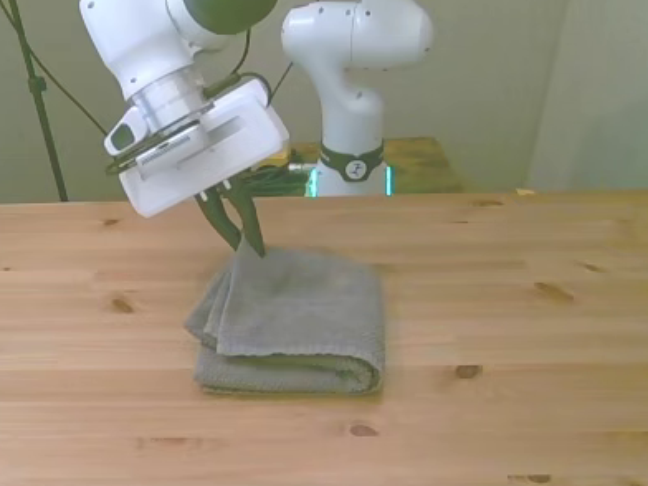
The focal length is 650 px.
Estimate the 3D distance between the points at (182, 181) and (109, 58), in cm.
15.1
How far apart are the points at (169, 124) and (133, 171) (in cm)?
8.7
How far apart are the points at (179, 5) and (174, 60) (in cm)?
5.5
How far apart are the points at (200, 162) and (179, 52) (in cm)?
12.0
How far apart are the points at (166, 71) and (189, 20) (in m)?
0.058
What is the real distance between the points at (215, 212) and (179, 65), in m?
0.166
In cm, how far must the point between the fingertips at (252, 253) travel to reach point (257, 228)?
3.1
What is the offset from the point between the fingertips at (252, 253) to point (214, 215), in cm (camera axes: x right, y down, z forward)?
-4.3, -4.4, -1.6
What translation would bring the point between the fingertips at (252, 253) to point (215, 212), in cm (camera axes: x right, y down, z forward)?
-4.1, -4.7, -1.8
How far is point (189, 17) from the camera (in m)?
0.671
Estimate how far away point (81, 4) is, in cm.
67.9
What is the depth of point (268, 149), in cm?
69.5
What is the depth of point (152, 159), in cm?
73.8
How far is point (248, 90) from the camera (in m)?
0.691
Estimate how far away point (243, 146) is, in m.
0.701
